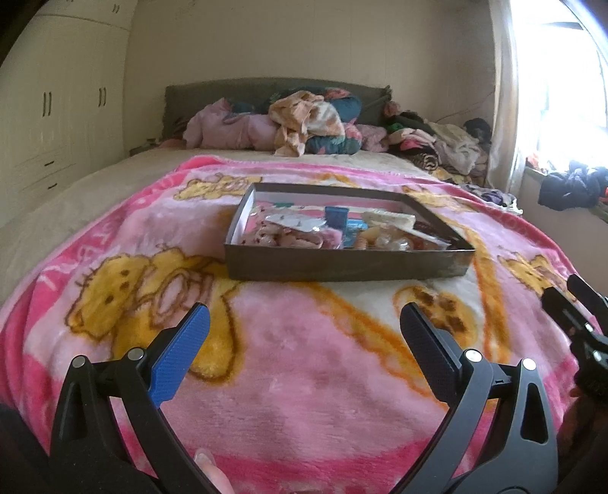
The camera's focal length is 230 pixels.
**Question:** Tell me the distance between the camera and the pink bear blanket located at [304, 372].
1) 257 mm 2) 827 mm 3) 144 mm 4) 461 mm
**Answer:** 3

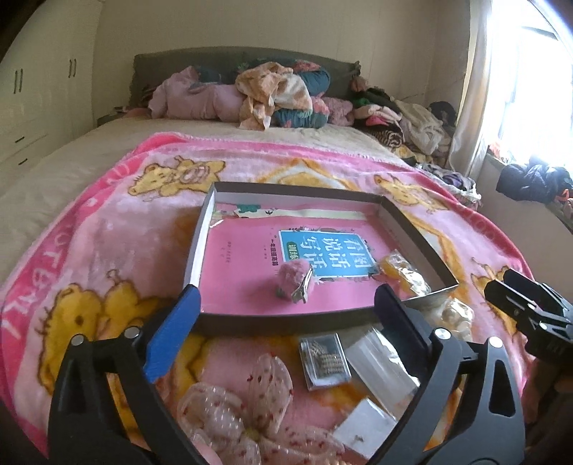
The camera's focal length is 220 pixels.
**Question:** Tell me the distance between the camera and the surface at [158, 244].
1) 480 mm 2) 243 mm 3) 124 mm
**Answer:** 2

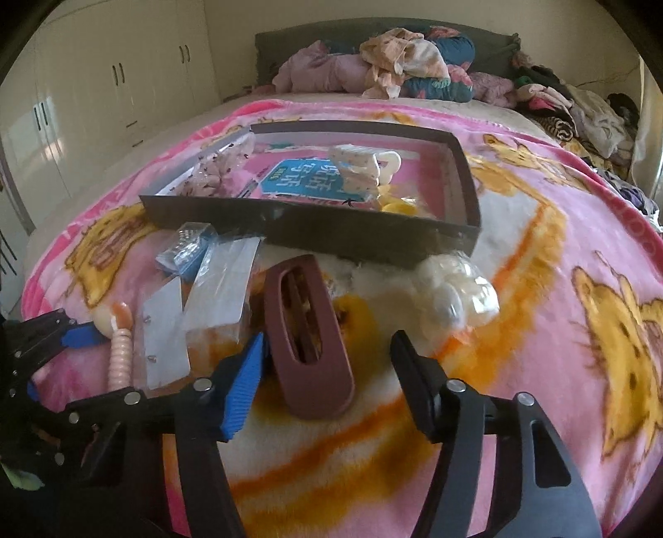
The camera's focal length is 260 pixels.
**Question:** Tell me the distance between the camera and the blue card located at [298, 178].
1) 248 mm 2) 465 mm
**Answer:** 1

